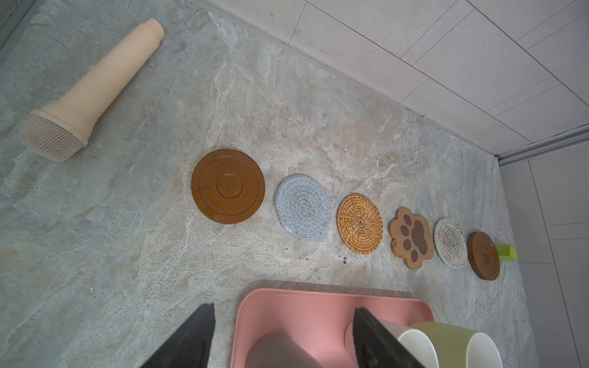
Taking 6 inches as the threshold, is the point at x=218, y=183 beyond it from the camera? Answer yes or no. yes
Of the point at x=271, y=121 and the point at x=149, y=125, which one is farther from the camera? point at x=271, y=121
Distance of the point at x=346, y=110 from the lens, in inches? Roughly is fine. 18
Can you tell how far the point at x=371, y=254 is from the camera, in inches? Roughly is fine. 15
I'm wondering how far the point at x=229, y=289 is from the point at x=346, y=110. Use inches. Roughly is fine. 16
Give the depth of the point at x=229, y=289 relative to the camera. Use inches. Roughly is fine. 11
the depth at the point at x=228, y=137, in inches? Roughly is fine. 13
